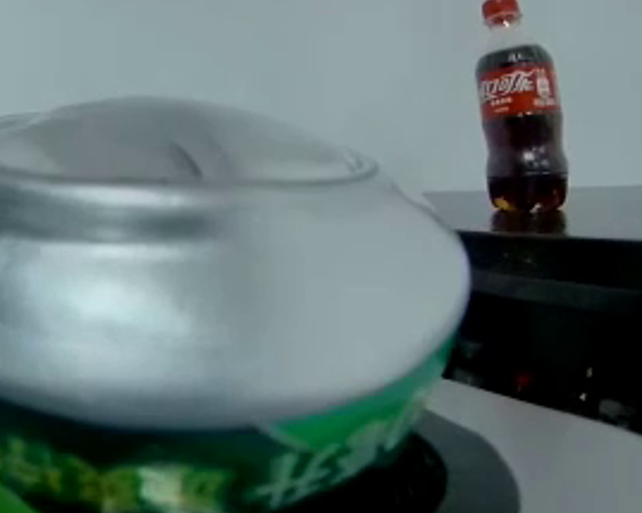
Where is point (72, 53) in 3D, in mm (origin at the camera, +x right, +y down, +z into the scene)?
(-600, -521, 671)

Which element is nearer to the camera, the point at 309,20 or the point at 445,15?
the point at 445,15

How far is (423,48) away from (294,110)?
0.342 m

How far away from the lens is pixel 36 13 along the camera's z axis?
58.5cm

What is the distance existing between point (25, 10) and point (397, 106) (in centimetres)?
93.8

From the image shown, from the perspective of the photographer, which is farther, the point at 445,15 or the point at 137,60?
the point at 137,60

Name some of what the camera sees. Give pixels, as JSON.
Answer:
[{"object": "can", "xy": [180, 340]}]

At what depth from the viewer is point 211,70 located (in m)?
0.939

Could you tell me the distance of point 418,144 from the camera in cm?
65.6

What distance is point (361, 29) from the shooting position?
2.210 feet

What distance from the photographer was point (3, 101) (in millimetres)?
575

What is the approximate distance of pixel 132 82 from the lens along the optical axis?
2.597 ft

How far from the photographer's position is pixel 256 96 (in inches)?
35.65

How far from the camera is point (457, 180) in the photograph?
2.014 feet

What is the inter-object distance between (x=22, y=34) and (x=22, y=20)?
44 millimetres

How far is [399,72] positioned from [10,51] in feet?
2.986

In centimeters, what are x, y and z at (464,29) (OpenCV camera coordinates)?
(25.2, -33.4, 53.4)
